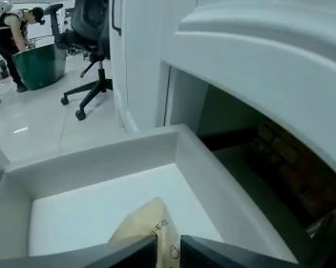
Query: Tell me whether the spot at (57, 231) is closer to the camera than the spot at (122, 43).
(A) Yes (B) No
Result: (A) Yes
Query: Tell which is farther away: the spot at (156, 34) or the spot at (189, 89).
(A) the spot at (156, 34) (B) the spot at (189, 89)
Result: (B) the spot at (189, 89)
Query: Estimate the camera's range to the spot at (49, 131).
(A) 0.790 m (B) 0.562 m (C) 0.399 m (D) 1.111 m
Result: (A) 0.790 m
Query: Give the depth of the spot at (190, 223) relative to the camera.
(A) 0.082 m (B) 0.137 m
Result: (B) 0.137 m
